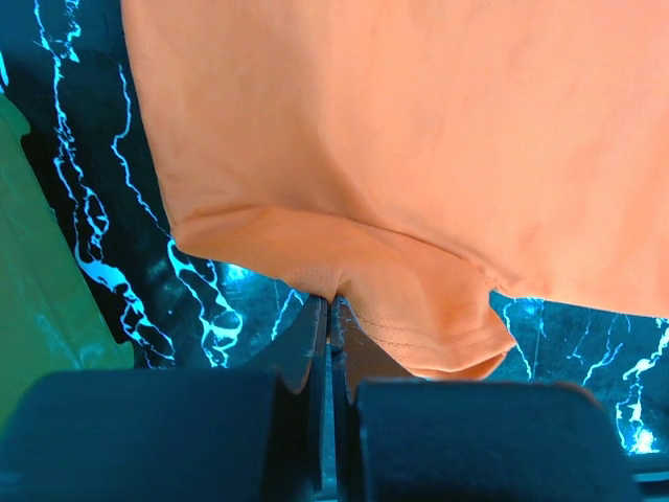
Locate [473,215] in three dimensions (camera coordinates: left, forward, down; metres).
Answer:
(-0.078, 0.231, -0.022)

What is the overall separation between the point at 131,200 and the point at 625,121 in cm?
27.5

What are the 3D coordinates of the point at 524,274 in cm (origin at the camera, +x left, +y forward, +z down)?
(-11.2, 24.2, 1.2)

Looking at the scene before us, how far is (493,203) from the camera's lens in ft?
0.752

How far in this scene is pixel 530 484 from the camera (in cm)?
2.9

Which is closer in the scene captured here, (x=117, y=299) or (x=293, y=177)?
(x=293, y=177)

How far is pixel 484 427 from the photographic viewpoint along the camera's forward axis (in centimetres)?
3.2

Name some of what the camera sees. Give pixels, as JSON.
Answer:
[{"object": "orange cloth", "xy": [361, 267]}, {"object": "sleeve", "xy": [439, 336]}]

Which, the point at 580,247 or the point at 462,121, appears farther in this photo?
the point at 580,247

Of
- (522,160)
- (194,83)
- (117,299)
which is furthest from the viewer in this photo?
(117,299)

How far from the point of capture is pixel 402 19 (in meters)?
0.197

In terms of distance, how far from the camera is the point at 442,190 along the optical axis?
22.6cm

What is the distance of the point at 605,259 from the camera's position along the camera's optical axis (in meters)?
0.241

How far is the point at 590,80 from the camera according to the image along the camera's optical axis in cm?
21.0

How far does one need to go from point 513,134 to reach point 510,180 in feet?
0.081

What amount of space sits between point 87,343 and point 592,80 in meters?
0.299

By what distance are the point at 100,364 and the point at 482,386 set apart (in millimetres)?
240

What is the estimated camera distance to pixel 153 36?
0.188m
